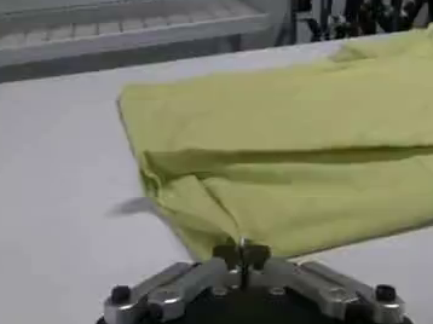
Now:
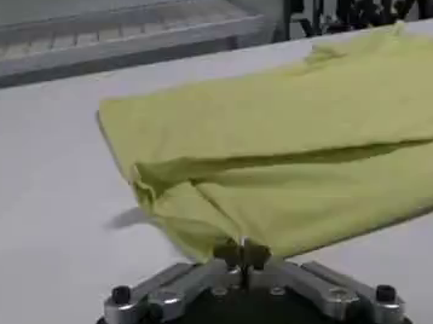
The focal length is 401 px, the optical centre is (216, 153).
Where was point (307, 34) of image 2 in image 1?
[314, 34]
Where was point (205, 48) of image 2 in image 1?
[208, 45]
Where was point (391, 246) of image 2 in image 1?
[412, 297]
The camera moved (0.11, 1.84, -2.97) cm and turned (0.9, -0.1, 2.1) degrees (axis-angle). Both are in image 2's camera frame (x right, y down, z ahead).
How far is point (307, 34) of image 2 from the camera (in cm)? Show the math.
Match in image 1: (314, 34)
Lens distortion: small
With the camera's turn undone = (314, 34) rotated by (-0.9, 0.1, -2.1) degrees = (310, 37)
Disparity in x = 310 − 307 = 3 px, too small to triangulate
Estimated depth ≈ 121.6 cm
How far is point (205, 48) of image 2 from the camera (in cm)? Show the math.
Match in image 1: (208, 45)
Lens distortion: small
With the camera's turn undone = (208, 45) rotated by (-0.9, 0.1, -2.1) degrees = (205, 52)
Disparity in y = 52 − 48 = 4 px, too small to triangulate
Estimated depth ≈ 135.1 cm
